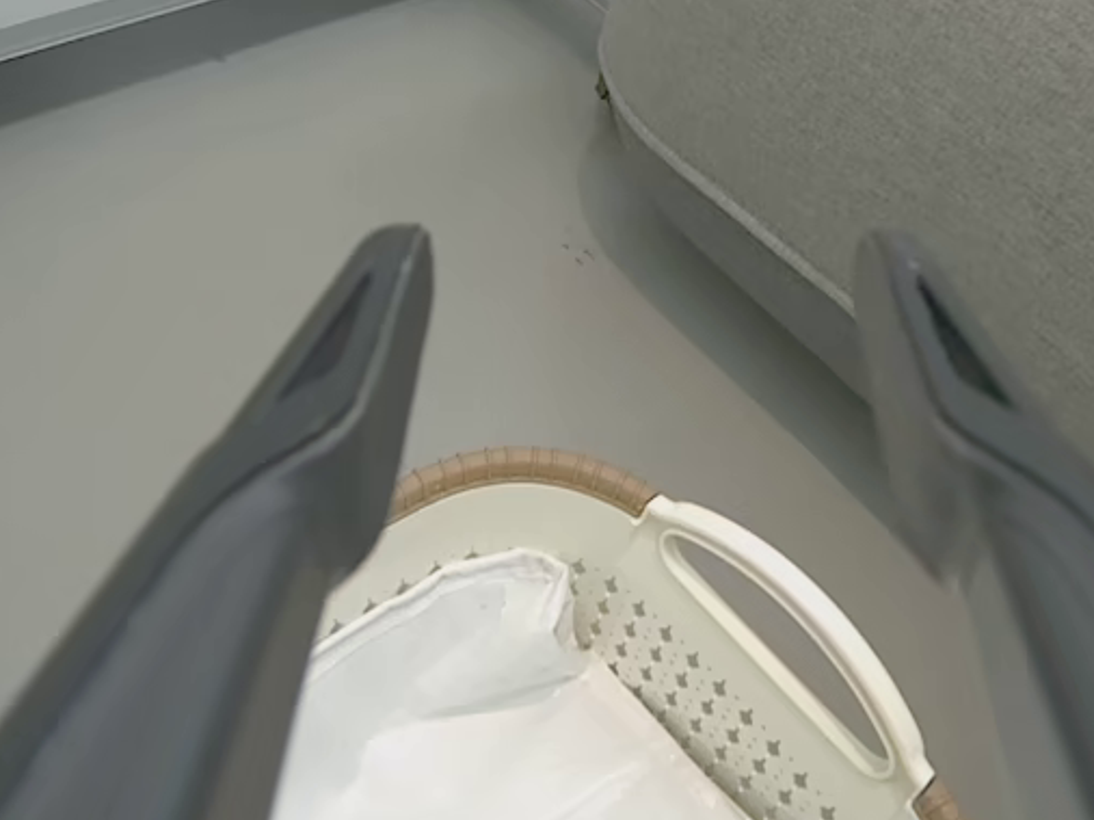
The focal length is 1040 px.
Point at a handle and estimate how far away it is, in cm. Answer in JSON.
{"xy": [896, 764], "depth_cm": 31.4}
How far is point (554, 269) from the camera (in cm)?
62.5
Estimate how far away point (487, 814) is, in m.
0.374
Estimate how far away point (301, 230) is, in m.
0.608
